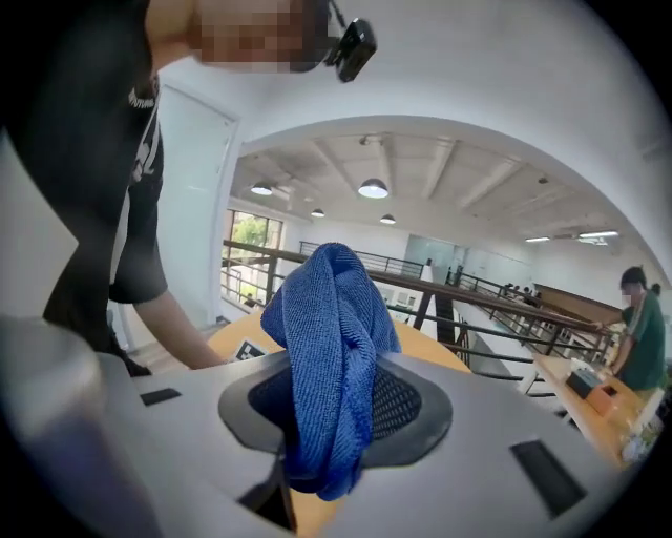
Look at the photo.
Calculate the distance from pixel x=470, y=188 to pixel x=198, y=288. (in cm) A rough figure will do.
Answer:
Best guess: 547 cm.
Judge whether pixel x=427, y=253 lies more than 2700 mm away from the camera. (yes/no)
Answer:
Yes.
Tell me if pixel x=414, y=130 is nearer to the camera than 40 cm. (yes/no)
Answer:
No.
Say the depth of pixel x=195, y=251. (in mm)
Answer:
The camera is 1316 mm from pixel x=195, y=251.
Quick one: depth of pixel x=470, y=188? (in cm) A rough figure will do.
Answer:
The camera is 292 cm from pixel x=470, y=188.
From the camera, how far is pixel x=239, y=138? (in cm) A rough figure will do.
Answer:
That's 129 cm.
